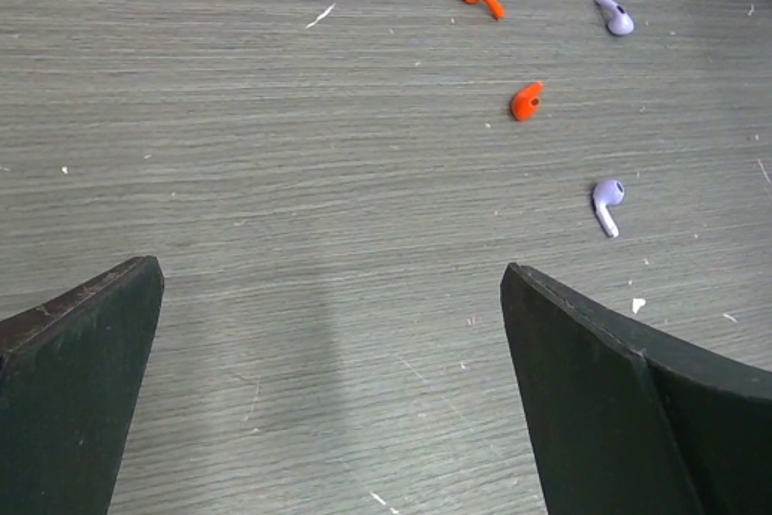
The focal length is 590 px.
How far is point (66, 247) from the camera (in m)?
0.255
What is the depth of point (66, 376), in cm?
9.7
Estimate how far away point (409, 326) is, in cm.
28.6
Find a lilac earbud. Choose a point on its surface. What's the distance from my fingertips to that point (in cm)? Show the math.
Where the fingertips would meet: pixel (328, 273), depth: about 14.9 cm
Lilac earbud: pixel (608, 193), depth: about 33.2 cm
Ahead = object depth - fingertip depth = 33.2 - 14.9 = 18.3 cm
Right of the fingertips: about 15.7 cm
Down from the fingertips: about -2.5 cm
Straight-line distance = sqrt(ahead^2 + right^2 + down^2) = sqrt(18.3^2 + 15.7^2 + (-2.5)^2) = 24.2 cm
